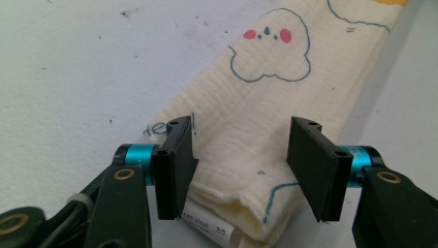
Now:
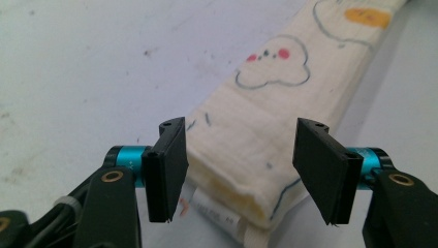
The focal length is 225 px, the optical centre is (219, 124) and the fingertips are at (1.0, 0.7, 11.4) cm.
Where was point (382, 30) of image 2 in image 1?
[401, 9]
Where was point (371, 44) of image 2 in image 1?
[386, 27]
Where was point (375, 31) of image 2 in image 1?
[391, 11]
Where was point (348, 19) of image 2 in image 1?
out of view
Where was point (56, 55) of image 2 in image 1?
[5, 6]
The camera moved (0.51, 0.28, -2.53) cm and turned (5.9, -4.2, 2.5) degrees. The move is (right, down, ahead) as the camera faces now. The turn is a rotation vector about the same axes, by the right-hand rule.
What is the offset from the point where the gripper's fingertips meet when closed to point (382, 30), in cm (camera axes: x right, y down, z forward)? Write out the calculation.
Same point in image 1: (401, 9)
Lens distortion: small
With the camera's turn undone = (401, 9) rotated by (-5.9, 4.2, -2.5) degrees = (415, 23)
Parallax in x = 415 − 382 = 33 px
Pixels from centre = 415 − 219 = 196 px
Depth = (focal length × move right − pixels from centre × move ahead) / parallax = (225 × 0.51 − 196 × (-2.53)) / 33 = (114.75 − (-495.88)) / 33 = 610.63 / 33 = 18.5 cm
Right of the camera ≈ 13.6 cm
Down from the camera ≈ -7.8 cm
Offset = (right, down, depth) − fingertips = (13.6, -7.8, 18.5) − (1.0, 0.7, 11.4) = (12.6, -8.5, 7.1) cm
Is that point where the fingertips would close? no
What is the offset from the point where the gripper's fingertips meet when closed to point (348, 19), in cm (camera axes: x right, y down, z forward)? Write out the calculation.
Same point in image 1: out of view, so can't triangulate
Depth ≈ 18.3 cm
Right of the camera ≈ 10.7 cm
Down from the camera ≈ -8.6 cm
Offset = (right, down, depth) − fingertips = (10.7, -8.6, 18.3) − (1.0, 0.7, 11.4) = (9.7, -9.3, 6.9) cm
Is that point where the fingertips would close? no
